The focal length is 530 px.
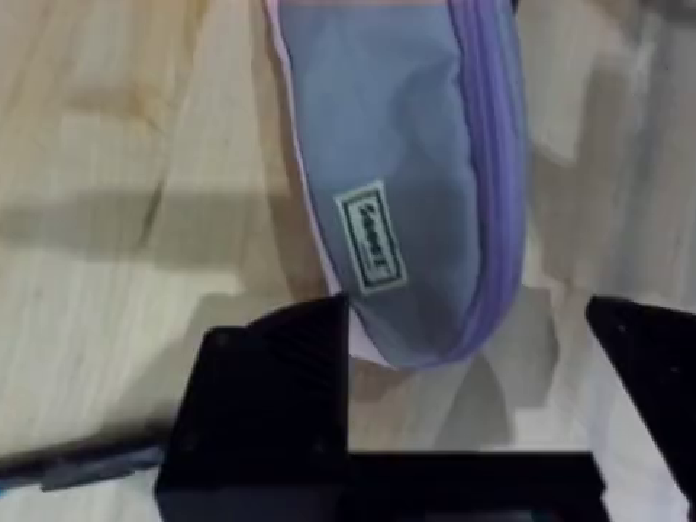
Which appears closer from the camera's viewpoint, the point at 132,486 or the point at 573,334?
the point at 132,486

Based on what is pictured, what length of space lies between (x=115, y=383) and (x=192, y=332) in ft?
0.124

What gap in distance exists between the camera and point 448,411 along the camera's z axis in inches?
10.26

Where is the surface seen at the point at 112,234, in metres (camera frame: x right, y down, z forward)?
(-0.102, -0.012, 0.230)

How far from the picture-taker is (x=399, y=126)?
0.622ft

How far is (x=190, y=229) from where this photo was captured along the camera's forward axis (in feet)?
0.779

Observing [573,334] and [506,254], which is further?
[573,334]

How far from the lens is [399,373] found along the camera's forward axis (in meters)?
0.256

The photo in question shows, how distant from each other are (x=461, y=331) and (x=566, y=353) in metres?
0.118

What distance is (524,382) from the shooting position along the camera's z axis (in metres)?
0.271

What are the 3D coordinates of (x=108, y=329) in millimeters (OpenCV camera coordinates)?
(-103, 30, 227)

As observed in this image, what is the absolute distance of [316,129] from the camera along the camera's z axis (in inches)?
8.17

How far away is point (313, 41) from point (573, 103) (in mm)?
162

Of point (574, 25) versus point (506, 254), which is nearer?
point (506, 254)

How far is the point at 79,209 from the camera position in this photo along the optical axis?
22.7 cm

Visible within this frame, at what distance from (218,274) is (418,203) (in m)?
0.102

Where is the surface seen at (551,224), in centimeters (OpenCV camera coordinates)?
(10.9, -2.0, 28.1)

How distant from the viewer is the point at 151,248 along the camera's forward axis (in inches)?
9.18

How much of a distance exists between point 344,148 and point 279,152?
0.183ft

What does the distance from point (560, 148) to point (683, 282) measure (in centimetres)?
10.6

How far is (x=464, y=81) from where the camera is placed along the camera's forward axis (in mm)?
172

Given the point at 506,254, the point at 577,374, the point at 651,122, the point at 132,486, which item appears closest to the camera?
the point at 506,254

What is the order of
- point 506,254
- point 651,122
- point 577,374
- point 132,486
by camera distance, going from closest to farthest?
point 506,254 < point 132,486 < point 577,374 < point 651,122
